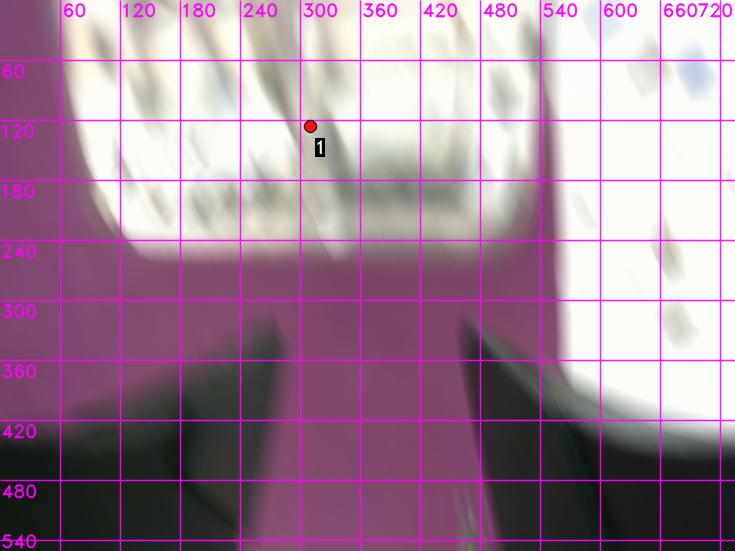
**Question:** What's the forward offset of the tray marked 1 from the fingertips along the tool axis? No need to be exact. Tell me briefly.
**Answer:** Estimated 139 millimeters.

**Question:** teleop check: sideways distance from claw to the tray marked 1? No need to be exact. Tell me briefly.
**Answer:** 34 millimeters left, approximately.

